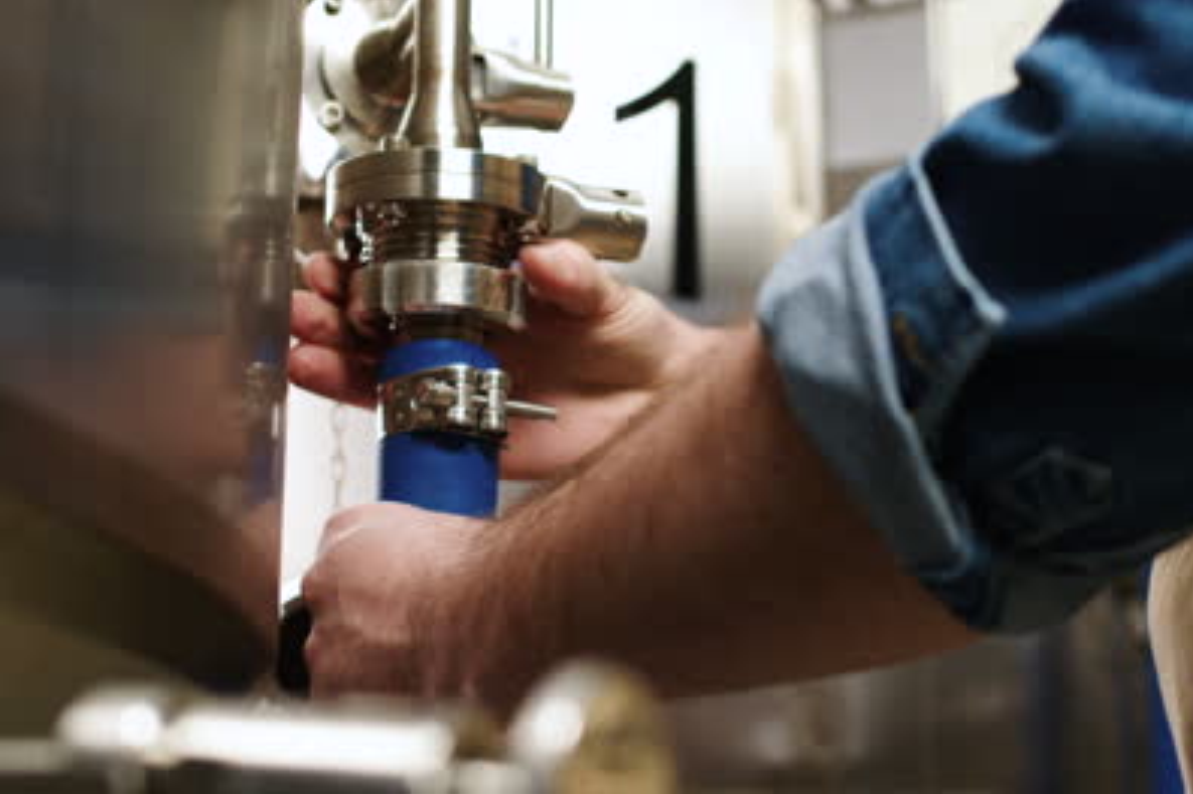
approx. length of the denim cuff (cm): 14.0
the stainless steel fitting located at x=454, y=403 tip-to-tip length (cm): 7.5
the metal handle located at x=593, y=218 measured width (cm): 2.9
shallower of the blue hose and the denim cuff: denim cuff
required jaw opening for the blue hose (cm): 5.0
